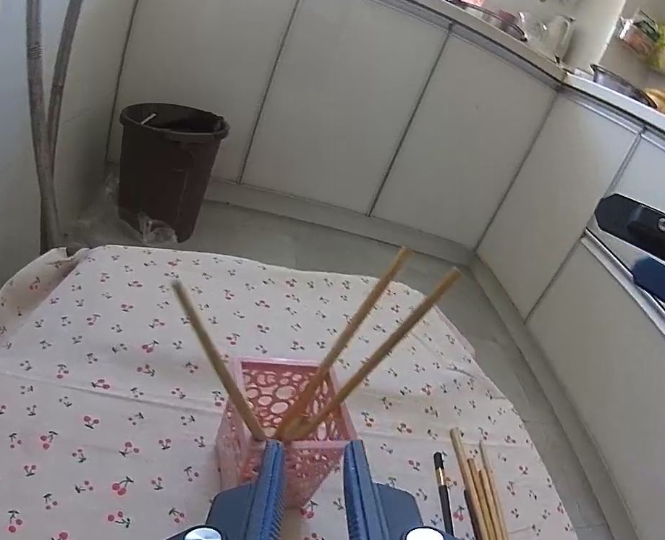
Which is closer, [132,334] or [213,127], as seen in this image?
[132,334]

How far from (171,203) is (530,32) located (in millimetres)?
1397

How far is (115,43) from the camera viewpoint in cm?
90.1

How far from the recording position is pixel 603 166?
99.1 cm

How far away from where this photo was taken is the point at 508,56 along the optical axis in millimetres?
1128

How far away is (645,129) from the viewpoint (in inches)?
33.92

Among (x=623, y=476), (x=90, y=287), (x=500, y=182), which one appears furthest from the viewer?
(x=500, y=182)

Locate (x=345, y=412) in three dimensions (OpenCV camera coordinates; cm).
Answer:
(0.9, 9.9, 29.9)

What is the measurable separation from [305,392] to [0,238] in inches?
23.11

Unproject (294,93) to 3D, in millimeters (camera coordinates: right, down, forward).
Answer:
(-98, -479, 1135)

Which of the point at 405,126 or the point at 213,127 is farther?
the point at 405,126

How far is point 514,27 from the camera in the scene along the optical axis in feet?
4.045

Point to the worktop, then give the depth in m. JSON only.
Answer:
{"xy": [64, 452], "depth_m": 0.283}

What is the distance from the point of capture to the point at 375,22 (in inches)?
41.32

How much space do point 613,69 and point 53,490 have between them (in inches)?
76.83

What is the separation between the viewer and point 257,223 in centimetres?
129.1

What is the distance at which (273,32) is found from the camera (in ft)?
3.392

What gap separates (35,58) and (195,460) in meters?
0.478

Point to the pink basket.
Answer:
(294, 451)
